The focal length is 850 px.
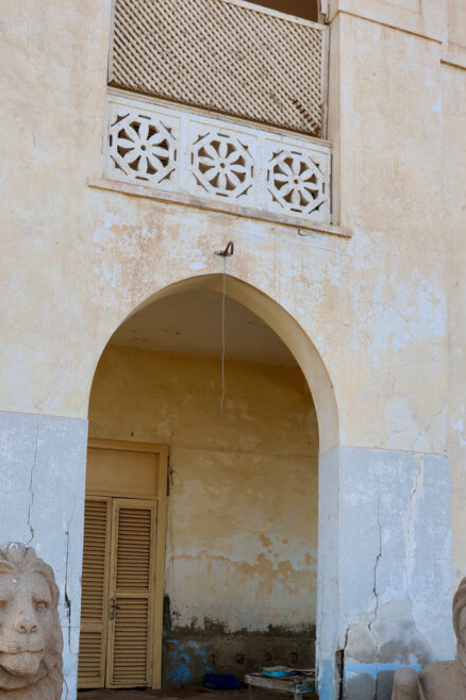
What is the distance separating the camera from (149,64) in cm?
699

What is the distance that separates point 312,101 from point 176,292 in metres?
2.24

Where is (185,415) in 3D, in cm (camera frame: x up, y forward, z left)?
(-76, 987, 55)

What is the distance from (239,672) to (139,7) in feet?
22.2

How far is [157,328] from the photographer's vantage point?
9.27m

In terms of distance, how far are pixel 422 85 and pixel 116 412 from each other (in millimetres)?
4624

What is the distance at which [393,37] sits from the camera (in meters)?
7.88

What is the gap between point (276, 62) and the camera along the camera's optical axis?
7559mm

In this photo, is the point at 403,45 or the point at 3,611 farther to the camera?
the point at 403,45

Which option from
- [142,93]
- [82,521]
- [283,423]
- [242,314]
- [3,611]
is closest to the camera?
[3,611]

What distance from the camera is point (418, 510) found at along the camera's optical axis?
6.86 metres

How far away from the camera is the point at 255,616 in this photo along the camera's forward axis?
9.60 m

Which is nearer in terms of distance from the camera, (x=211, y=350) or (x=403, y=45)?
(x=403, y=45)

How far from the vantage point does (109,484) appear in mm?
9391

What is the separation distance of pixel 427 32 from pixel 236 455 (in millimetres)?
4924

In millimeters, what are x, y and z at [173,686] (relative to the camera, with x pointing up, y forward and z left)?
(-3657, 9037, 645)

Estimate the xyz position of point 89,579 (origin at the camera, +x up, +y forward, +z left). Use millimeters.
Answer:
(-2464, 9047, 1538)

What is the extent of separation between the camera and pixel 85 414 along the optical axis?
5.94 m

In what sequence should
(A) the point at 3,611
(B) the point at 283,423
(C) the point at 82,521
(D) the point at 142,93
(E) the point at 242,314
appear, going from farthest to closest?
1. (B) the point at 283,423
2. (E) the point at 242,314
3. (D) the point at 142,93
4. (C) the point at 82,521
5. (A) the point at 3,611

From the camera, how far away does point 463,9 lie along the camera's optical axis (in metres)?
8.44

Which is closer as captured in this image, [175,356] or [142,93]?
[142,93]

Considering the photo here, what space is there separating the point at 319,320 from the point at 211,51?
2439 mm

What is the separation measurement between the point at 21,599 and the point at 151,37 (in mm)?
4794
